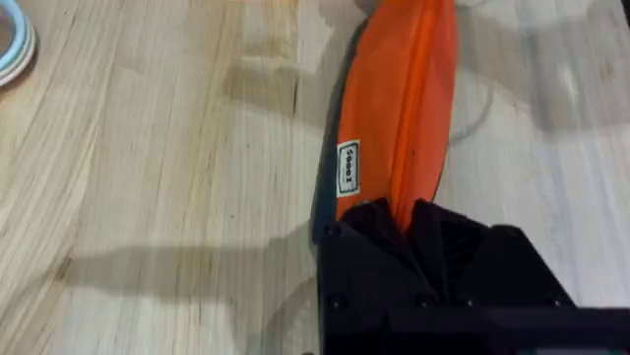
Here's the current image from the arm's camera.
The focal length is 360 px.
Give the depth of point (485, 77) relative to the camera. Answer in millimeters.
341 mm
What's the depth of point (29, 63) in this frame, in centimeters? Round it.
25 cm
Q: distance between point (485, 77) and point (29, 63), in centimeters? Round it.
38 cm
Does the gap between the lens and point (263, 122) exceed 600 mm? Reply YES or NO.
NO
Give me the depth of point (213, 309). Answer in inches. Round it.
9 in
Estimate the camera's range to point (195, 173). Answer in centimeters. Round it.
26 cm
